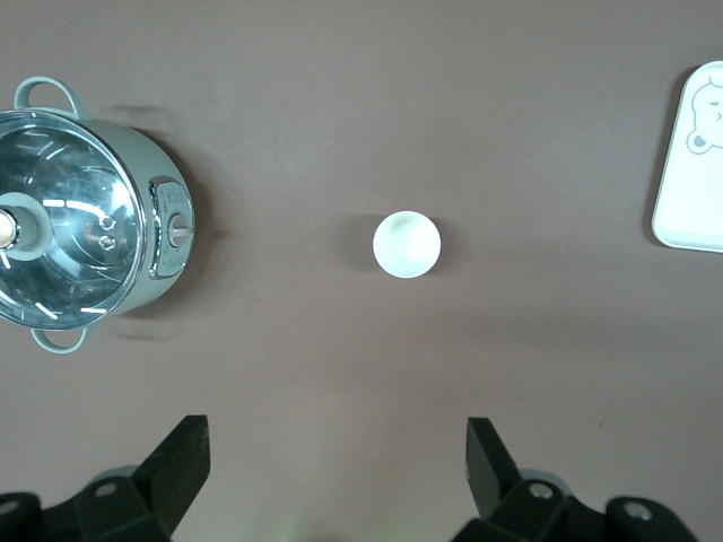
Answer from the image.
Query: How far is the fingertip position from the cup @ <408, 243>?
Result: About 0.372 m.
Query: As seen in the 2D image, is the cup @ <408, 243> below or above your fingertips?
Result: Above.
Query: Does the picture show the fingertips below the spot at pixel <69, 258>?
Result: Yes.
